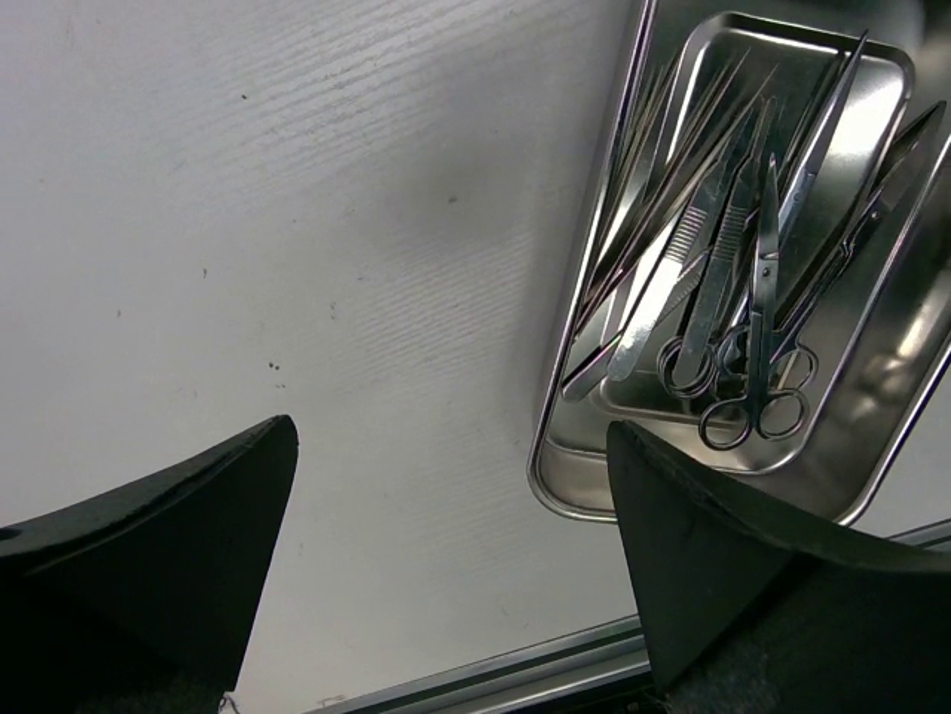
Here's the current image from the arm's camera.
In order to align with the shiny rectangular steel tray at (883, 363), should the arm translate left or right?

Should be right.

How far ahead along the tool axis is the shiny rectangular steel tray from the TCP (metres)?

0.081 metres along the approach axis.

